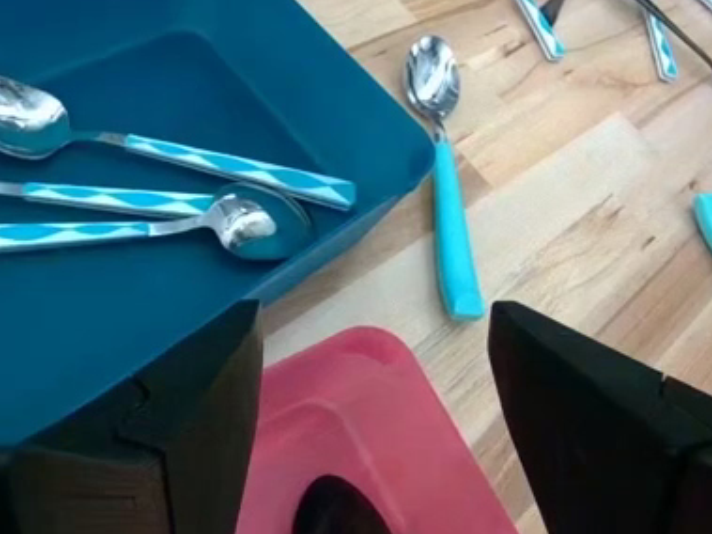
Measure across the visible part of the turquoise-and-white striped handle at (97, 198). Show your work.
Actual size ≈ 8.4 cm
Opposite edges: (23, 193), (208, 207)
Size in pixels = sqrt((208 - 23)^2 + (207 - 193)^2) = 186 px
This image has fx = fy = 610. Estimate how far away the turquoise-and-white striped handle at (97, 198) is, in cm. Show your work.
Distance = focal length * actual size / size in pixels = 610 * 8.4 / 186 = 27.5 cm
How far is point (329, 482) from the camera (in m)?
0.251
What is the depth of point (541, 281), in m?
0.345
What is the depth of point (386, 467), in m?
0.266
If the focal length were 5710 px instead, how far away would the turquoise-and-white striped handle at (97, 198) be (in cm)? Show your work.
Distance = focal length * actual size / size in pixels = 5710 * 8.4 / 186 = 257.9 cm
